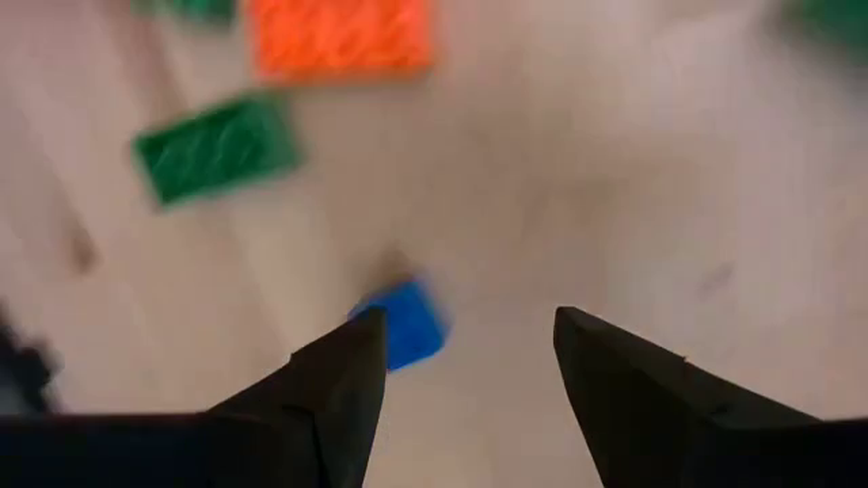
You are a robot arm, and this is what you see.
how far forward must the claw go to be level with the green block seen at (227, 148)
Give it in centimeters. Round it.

7 centimeters.

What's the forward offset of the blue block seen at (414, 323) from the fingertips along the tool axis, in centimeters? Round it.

6 centimeters.

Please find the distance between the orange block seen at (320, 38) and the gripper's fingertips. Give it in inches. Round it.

4 inches.

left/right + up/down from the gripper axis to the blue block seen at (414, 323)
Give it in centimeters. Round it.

Left: 2 centimeters, down: 4 centimeters.

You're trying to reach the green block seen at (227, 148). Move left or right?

Left.

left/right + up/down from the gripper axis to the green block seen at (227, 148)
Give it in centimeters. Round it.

Left: 9 centimeters, up: 3 centimeters.

